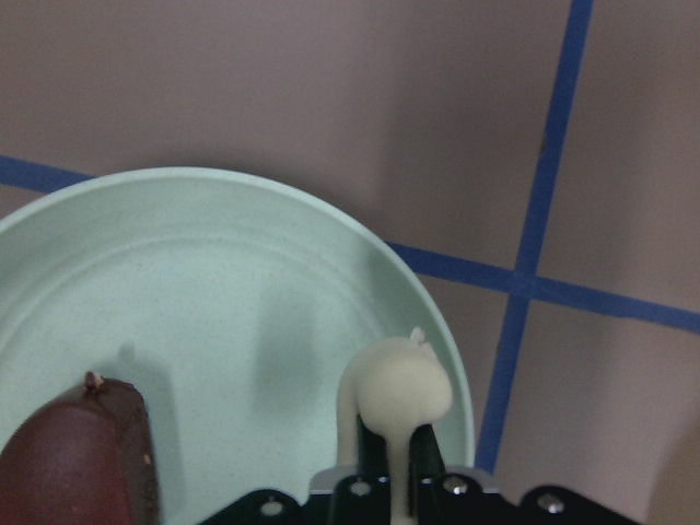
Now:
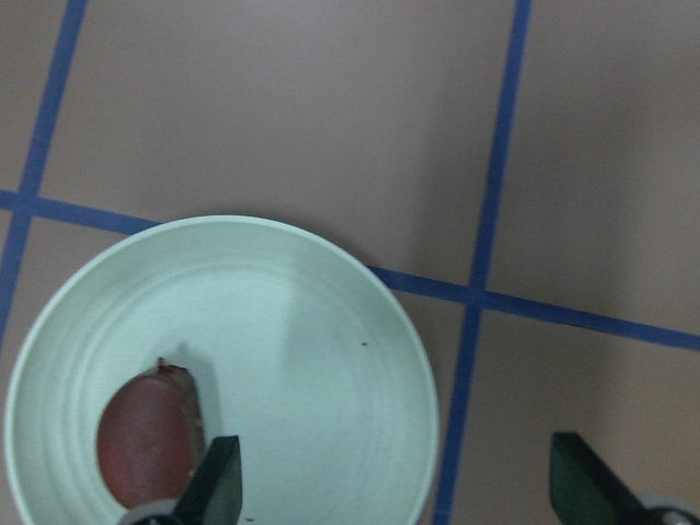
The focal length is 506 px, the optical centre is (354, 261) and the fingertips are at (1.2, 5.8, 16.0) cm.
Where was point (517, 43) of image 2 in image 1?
out of view
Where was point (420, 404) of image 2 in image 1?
[454, 431]
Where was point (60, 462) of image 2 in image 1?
out of view
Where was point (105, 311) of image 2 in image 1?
[13, 303]
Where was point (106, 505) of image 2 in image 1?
out of view
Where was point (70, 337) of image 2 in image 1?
out of view
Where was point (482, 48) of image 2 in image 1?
out of view
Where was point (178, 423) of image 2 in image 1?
[111, 471]
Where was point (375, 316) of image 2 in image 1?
[395, 311]
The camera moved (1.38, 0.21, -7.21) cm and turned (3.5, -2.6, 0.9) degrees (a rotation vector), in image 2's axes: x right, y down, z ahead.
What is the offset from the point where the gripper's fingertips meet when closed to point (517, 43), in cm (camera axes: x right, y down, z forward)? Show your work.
In image 1: out of view, so can't triangulate
Depth by eye ~ 29.3 cm
Right of the camera = (x - centre x) * depth / focal length = (517 - 354) * 29.3 / 506 = 9.4 cm
Down from the camera = (y - centre y) * depth / focal length = (43 - 261) * 29.3 / 506 = -12.6 cm
From the fingertips = (right, down, depth) - fingertips = (9.4, -12.6, 29.3) - (1.2, 5.8, 16.0) = (8.2, -18.4, 13.3) cm
Between the fingers? no
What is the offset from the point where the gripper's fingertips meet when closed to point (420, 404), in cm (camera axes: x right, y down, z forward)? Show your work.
In image 1: (454, 431)
Lens distortion: small
Without the rotation = (454, 431) rotated by (-3.5, 2.6, -0.9) degrees = (484, 466)
Shift in x = 484 - 420 = 64 px
Pixels from centre = 484 - 354 = 130 px
Depth = (focal length * move right - pixels from centre * move ahead) / shift = (506 * 1.38 - 130 * (-7.21)) / 64 = (698.28 - (-937.3)) / 64 = 1635.58 / 64 = 25.6 cm
Right of the camera = (x - centre x) * depth / focal length = (420 - 354) * 25.6 / 506 = 3.3 cm
Down from the camera = (y - centre y) * depth / focal length = (404 - 261) * 25.6 / 506 = 7.2 cm
From the fingertips = (right, down, depth) - fingertips = (3.3, 7.2, 25.6) - (1.2, 5.8, 16.0) = (2.1, 1.4, 9.6) cm
Between the fingers? no
